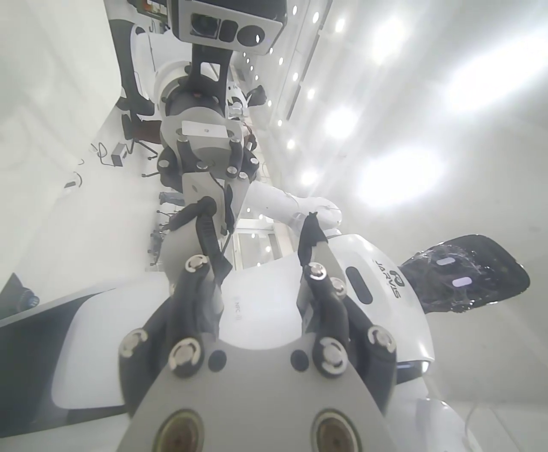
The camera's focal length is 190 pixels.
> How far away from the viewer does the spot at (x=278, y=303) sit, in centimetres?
32.4 cm.
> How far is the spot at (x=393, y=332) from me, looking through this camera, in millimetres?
307 mm.
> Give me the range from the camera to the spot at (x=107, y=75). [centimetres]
40.3 cm.
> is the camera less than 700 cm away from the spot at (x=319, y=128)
Yes.
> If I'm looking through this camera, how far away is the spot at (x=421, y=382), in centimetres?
34.1 cm.
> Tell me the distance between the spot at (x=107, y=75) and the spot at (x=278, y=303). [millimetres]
578 mm.
